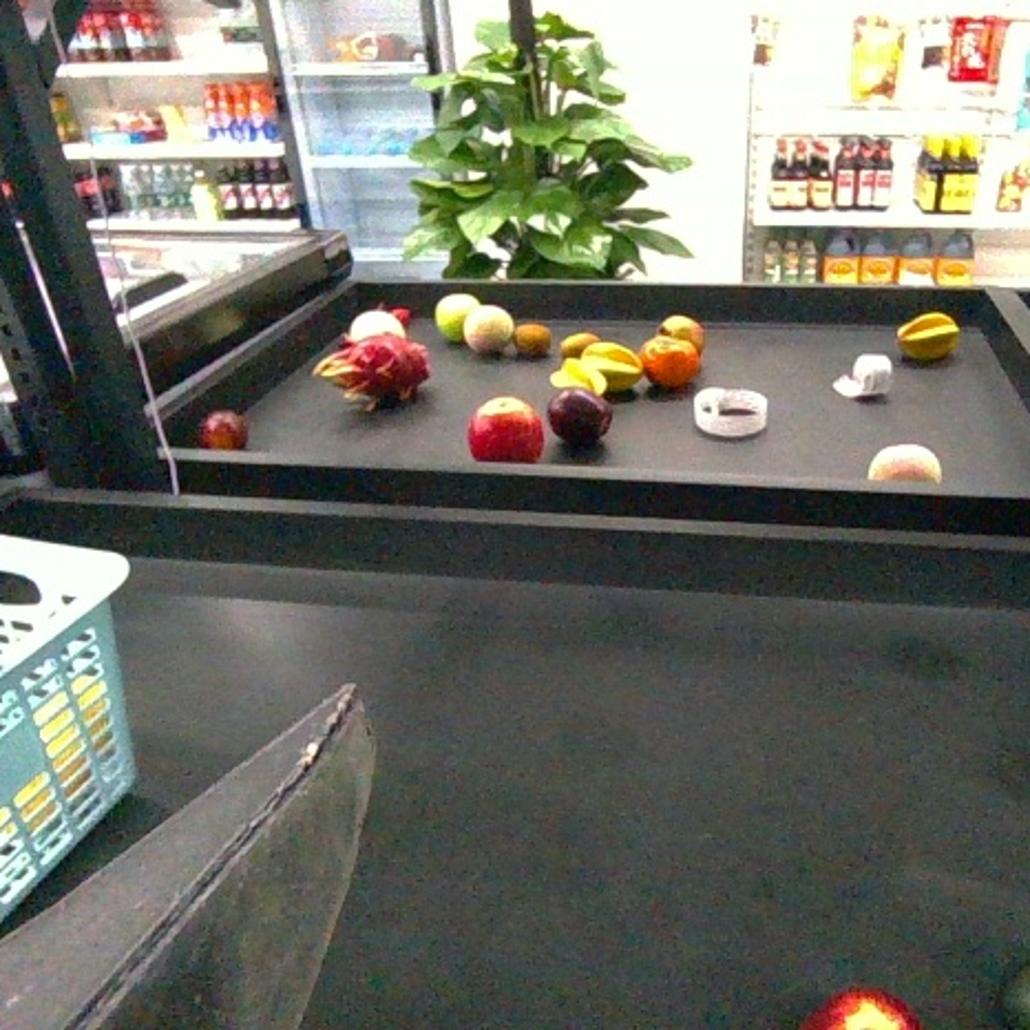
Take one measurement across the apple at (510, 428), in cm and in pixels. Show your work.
True span ≈ 8.9 cm
Edges: (469, 427), (542, 430)
Span in pixels = sqrt((542 - 469)^2 + (430 - 427)^2) = 73 px
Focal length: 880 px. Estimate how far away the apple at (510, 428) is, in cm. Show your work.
Depth = focal length * true span / span in pixels = 880 * 8.9 / 73 = 107.3 cm
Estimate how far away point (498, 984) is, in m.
0.541
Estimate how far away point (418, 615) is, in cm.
85.3
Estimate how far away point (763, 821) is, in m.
0.641
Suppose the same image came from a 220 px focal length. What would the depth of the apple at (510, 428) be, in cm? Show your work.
Depth = focal length * true span / span in pixels = 220 * 8.9 / 73 = 26.8 cm
